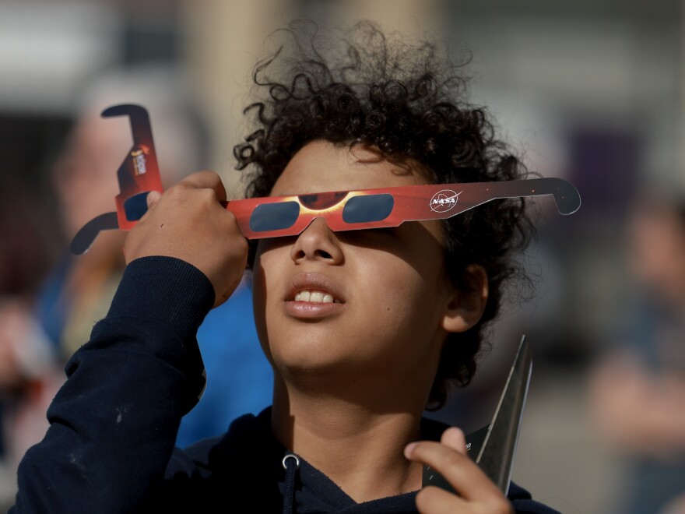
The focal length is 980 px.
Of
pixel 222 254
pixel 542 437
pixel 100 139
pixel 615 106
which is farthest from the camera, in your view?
pixel 615 106

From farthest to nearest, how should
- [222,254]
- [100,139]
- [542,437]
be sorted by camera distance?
[542,437] → [100,139] → [222,254]

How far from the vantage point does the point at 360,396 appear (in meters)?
1.94

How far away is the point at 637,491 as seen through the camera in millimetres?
4391

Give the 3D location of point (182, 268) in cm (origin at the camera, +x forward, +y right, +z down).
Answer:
(172, -28, 2)

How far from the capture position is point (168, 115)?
3.78m

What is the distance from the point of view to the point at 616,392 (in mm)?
4625

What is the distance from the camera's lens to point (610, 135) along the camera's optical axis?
11281 millimetres

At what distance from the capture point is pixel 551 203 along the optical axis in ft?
23.5

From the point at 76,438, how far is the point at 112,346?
0.16 metres

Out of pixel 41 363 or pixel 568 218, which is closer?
pixel 41 363

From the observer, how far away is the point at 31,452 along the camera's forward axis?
1.62 meters

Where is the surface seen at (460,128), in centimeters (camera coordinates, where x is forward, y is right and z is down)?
(226, 27, -29)

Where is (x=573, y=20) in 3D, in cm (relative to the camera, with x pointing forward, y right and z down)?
(1148, 270, -276)

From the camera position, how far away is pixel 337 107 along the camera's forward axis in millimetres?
2221

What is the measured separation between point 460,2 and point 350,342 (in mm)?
9506

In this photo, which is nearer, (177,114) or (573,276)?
(177,114)

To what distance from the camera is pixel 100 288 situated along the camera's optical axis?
132 inches

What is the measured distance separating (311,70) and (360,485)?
3.61 ft

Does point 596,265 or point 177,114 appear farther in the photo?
point 596,265

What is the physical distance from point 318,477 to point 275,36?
6.16 m

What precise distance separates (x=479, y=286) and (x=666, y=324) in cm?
260

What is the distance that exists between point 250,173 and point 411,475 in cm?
92
